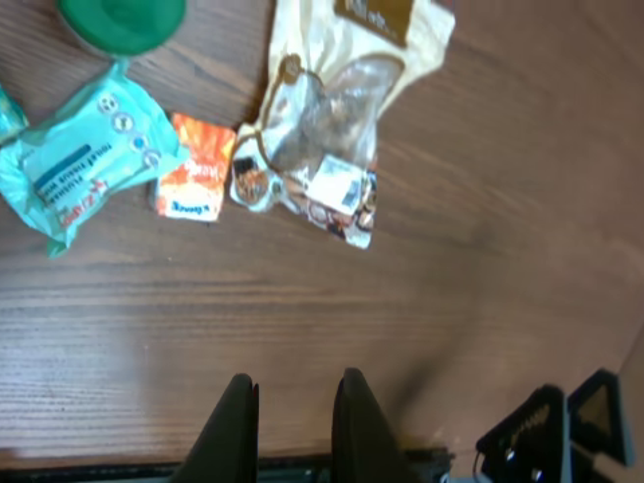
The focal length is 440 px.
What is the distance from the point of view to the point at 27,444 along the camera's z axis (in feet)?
1.119

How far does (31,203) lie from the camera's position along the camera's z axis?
10.77 inches

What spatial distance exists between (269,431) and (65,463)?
201 mm

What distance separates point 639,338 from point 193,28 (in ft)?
3.096

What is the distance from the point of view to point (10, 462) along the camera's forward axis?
33.8 centimetres

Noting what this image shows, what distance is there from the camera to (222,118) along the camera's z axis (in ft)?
1.117

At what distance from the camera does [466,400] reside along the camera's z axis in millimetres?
642

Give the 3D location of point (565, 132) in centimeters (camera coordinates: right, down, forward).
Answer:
(29.6, -13.4, 55.9)

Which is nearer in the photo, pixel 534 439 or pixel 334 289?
pixel 534 439

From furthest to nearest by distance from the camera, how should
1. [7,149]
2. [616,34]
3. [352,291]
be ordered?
[616,34] → [352,291] → [7,149]

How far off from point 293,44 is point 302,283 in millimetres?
216

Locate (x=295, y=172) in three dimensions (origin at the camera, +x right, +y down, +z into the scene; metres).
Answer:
(-0.022, -0.056, 0.353)

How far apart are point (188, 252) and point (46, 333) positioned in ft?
0.416

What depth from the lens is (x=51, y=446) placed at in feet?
1.156

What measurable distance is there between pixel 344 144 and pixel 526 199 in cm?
30.7

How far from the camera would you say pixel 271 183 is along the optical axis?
13.80 inches

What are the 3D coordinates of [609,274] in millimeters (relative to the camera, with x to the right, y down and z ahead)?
(451, 52, 727)

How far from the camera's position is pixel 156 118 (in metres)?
0.290

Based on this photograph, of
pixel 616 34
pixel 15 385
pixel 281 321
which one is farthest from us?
pixel 616 34

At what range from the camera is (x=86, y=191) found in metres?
0.272

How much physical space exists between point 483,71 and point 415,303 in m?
0.260

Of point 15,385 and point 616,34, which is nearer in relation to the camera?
point 15,385

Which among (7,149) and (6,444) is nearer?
(7,149)
